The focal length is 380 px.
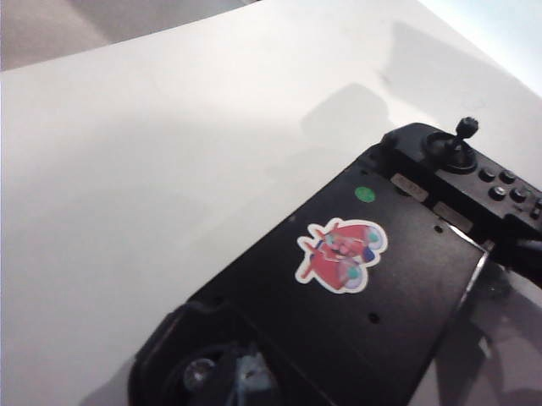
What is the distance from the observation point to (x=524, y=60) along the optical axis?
42.2 centimetres

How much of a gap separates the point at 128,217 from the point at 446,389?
168 mm

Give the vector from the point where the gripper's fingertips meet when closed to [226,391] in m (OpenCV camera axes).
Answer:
(-0.001, 0.001, -0.015)

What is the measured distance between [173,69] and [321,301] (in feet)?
0.567

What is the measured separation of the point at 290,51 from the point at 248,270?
20.2cm

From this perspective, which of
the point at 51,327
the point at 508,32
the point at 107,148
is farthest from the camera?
the point at 508,32

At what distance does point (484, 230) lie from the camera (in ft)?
0.651

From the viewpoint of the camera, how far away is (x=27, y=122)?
188 mm

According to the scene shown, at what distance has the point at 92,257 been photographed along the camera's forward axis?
0.163 metres

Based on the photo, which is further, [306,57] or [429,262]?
[306,57]

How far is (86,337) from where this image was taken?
146 millimetres

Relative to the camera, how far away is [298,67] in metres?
0.285

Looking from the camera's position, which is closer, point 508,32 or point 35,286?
point 35,286

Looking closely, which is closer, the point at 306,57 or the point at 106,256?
the point at 106,256

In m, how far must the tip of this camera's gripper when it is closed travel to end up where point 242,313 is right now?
0.041

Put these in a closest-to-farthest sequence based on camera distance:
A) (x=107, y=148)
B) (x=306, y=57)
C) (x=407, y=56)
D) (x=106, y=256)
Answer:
(x=106, y=256)
(x=107, y=148)
(x=306, y=57)
(x=407, y=56)

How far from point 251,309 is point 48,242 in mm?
91

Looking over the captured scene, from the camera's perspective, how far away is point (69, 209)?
17.1 cm

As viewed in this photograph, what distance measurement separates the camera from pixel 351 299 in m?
0.155

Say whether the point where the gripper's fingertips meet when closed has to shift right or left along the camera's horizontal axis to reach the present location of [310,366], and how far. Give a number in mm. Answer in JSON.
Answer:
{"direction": "right", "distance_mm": 20}

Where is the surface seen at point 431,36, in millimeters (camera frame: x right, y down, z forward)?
(151, -165, 381)

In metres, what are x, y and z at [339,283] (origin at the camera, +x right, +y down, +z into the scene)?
(0.025, 0.033, 0.158)

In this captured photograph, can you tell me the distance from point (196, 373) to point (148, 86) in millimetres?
171

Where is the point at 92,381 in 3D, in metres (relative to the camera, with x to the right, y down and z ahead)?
(-0.067, 0.064, 0.139)

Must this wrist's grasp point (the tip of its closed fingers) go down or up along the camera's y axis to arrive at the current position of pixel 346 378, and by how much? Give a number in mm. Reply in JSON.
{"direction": "down", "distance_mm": 24}

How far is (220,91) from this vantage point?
24.3 cm

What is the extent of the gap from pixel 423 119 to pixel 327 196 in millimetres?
155
